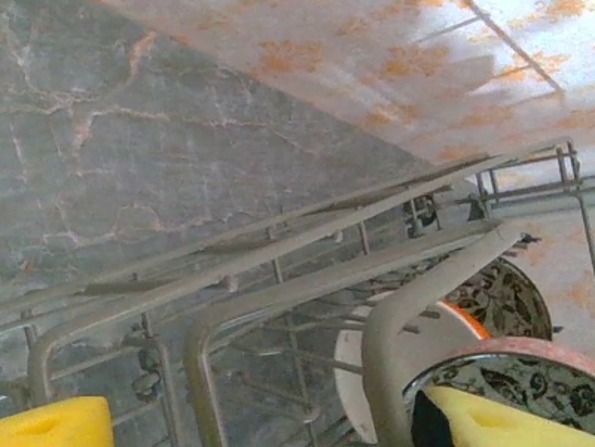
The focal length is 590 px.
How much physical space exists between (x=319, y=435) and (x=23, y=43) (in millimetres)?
331

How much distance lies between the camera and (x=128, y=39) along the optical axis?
36.0 cm

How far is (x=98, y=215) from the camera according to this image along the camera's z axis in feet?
1.07

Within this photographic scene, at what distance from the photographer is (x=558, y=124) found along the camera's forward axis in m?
0.58

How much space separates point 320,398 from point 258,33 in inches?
10.73

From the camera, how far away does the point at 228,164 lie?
1.360 feet

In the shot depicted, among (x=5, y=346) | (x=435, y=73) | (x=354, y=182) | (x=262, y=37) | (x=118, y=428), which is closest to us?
(x=5, y=346)

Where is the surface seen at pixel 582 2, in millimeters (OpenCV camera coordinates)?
(180, -140, 378)

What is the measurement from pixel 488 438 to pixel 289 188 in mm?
394

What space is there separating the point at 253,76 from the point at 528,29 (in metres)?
0.20

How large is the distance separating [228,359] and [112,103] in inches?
7.11

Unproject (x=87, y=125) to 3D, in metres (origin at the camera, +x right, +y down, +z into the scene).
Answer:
(-0.121, -0.056, 0.327)

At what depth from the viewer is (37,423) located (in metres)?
0.08

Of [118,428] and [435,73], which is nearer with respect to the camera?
[118,428]

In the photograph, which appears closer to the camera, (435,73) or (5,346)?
(5,346)

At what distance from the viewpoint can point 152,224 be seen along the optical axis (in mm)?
355

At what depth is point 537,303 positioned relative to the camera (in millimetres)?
433

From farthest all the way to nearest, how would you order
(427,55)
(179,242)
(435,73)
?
(435,73), (427,55), (179,242)

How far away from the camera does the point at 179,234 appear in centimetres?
37.0

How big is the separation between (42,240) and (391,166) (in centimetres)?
38.7

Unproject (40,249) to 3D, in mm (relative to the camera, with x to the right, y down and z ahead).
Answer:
(-134, 14, 295)

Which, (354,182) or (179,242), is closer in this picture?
(179,242)

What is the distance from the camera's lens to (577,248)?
771mm
